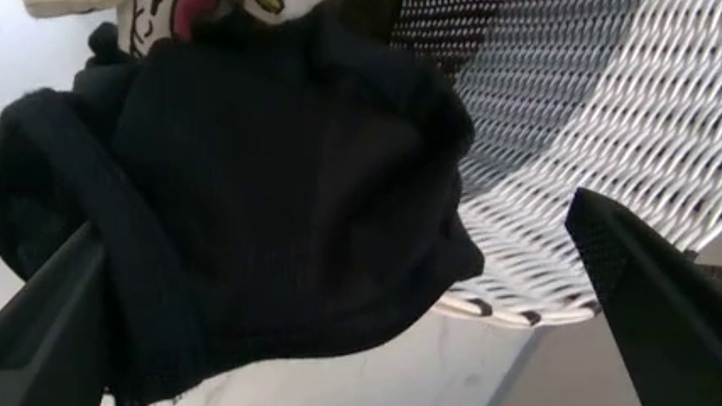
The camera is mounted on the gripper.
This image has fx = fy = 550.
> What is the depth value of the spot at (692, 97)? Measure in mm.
435
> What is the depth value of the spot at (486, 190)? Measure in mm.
436
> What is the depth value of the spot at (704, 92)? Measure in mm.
433
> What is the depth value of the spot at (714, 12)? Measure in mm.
466
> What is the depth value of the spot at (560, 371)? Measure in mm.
1160
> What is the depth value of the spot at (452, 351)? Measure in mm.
1060
